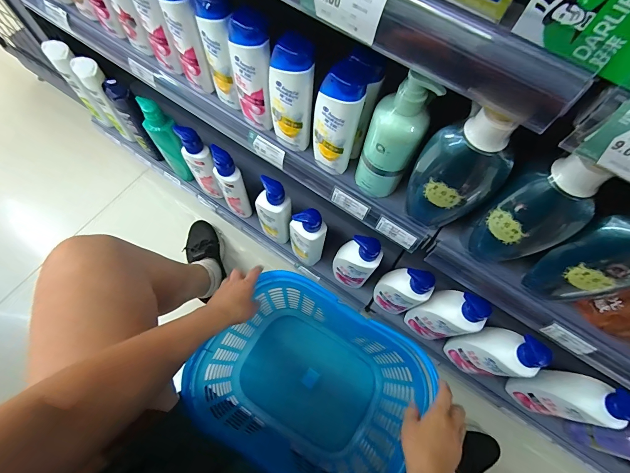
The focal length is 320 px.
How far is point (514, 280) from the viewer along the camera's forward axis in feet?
1.47

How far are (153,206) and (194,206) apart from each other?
141 mm

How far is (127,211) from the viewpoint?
1012 millimetres

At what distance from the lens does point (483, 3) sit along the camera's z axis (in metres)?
0.21

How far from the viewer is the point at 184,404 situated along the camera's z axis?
51.9 cm

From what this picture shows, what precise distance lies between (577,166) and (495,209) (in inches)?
3.53

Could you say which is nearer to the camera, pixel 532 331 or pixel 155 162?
pixel 532 331

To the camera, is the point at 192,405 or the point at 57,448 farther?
the point at 192,405

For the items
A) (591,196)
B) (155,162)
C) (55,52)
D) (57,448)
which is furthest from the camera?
(155,162)

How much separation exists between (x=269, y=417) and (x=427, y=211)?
2.055 ft

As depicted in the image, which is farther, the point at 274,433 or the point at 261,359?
the point at 261,359

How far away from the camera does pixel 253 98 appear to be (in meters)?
0.46

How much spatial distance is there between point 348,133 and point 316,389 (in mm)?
648

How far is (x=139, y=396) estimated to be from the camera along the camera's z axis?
35.2 cm

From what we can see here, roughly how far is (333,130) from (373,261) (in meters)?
0.27

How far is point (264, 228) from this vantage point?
802 millimetres

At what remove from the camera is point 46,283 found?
382 mm

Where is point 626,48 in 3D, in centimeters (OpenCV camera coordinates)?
(17.8, -10.8, 18.6)

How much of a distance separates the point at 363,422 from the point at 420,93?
2.347ft

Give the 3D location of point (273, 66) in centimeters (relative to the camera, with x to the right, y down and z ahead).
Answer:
(-5.0, -20.2, 38.6)

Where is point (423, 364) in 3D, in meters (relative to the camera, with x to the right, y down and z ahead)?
(0.192, 0.226, 0.576)

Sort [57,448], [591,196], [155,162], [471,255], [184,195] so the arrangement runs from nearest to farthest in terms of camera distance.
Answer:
[57,448]
[591,196]
[471,255]
[155,162]
[184,195]

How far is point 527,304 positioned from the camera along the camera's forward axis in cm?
46.4
